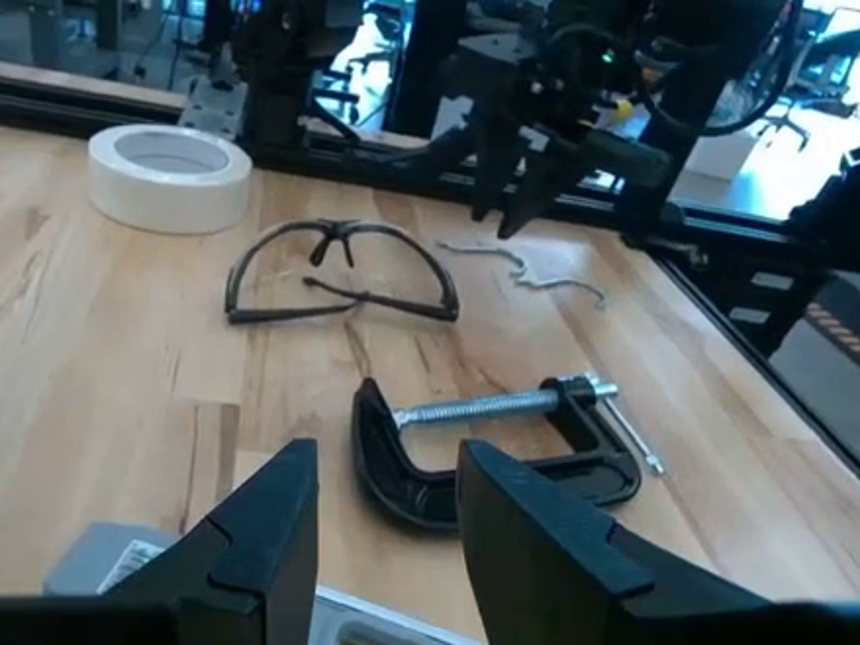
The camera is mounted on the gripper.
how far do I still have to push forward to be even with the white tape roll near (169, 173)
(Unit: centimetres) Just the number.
35.1
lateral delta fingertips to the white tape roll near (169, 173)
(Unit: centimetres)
left 13.1
